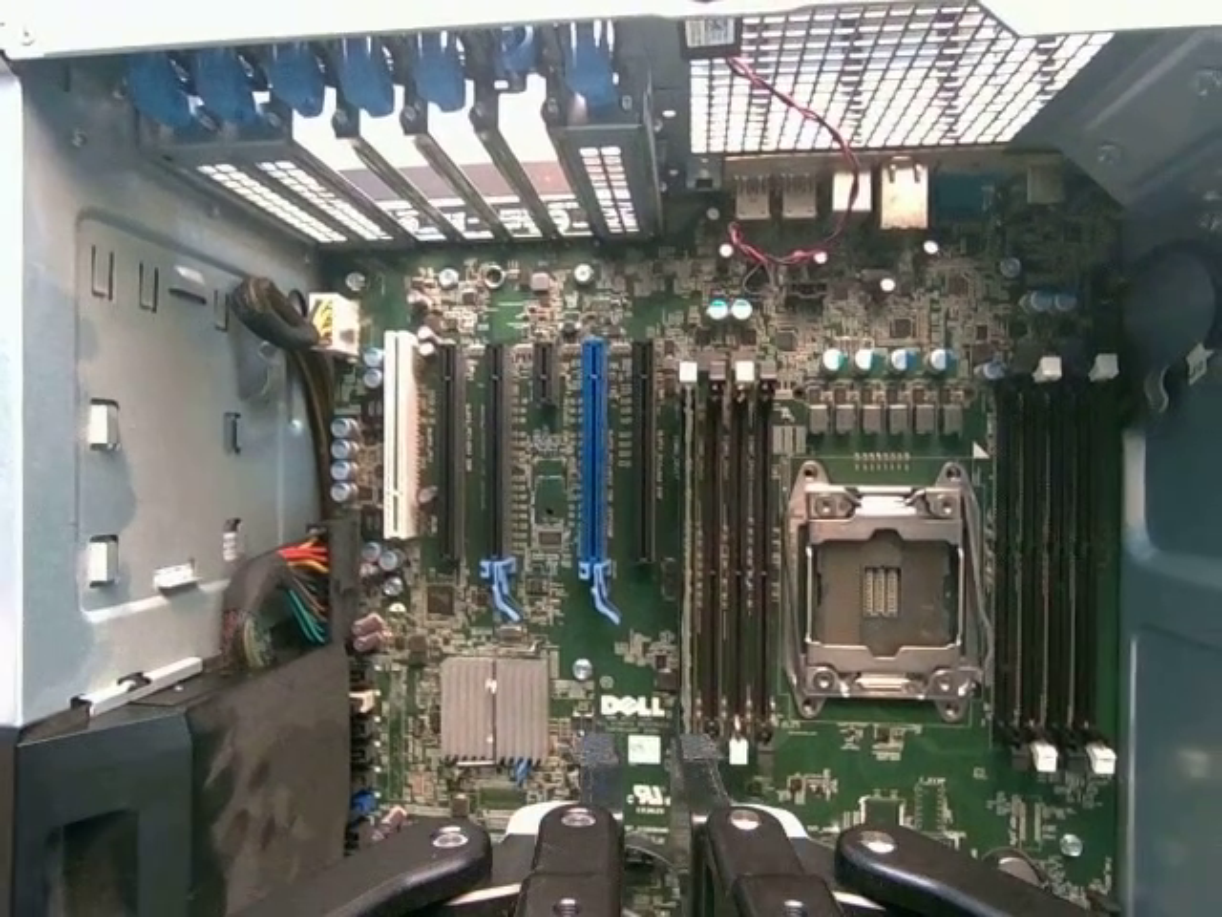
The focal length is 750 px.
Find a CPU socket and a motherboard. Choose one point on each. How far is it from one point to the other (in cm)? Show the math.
CPU socket: at (884, 591), depth ≈ 30.3 cm
Motherboard: at (787, 514), depth ≈ 30.7 cm
Offset in the image plane ≈ 4.9 cm
Depth offset = 30.7 - 30.3 = 0.4 cm
Distance = √(offset in the image plane² + depth offset²) = √(4.9² + 0.4²) = 4.9 cm
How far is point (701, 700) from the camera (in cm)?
30.9
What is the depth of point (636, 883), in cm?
31.3
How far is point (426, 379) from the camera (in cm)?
32.6
